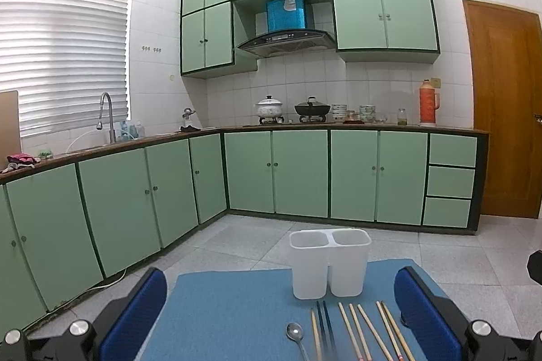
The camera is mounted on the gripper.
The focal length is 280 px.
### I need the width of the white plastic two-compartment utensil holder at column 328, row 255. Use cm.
14.5cm

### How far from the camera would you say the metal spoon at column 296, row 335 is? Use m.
0.421m

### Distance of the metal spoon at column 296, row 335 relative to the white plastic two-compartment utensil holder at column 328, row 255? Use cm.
15.5cm

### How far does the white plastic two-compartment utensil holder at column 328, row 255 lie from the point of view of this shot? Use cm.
49.2cm

